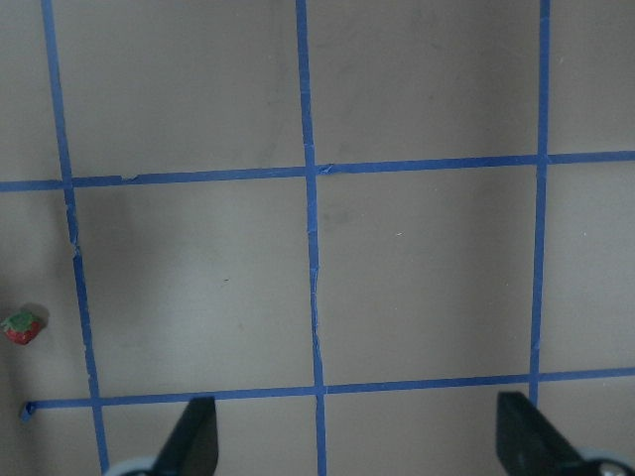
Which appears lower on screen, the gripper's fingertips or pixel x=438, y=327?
The gripper's fingertips are lower in the picture.

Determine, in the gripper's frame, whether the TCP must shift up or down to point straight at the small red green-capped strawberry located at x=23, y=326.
It's down in the gripper's frame.

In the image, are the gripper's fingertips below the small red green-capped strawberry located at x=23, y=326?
Yes.

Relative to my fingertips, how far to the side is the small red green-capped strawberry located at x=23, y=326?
That's 31.5 cm to the left.

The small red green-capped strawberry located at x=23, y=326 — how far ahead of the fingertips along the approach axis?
That'd be 29.7 cm.

